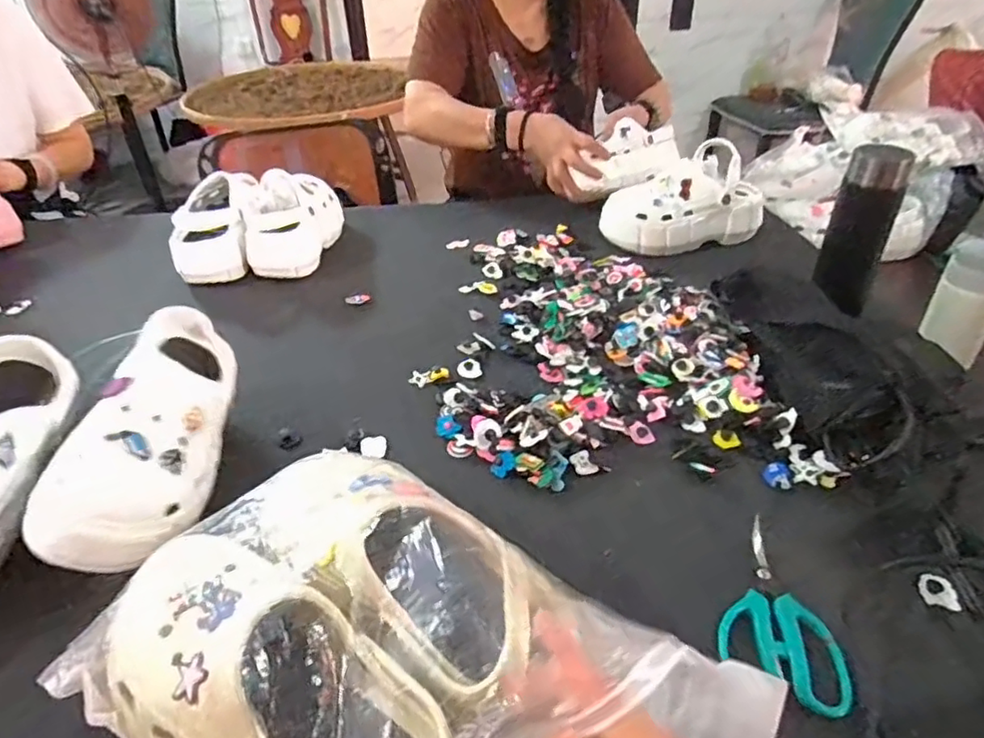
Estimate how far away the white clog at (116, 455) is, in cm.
52.7
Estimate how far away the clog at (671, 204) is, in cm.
96.8
